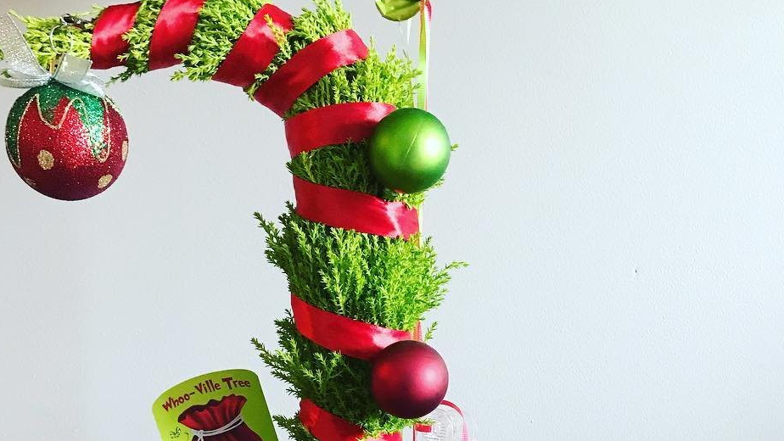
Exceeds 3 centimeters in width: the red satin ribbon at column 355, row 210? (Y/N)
N
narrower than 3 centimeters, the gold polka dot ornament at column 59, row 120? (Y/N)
N
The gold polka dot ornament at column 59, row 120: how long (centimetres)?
Approximately 9.5 centimeters
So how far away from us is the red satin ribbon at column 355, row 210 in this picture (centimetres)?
Approximately 66.1 centimeters
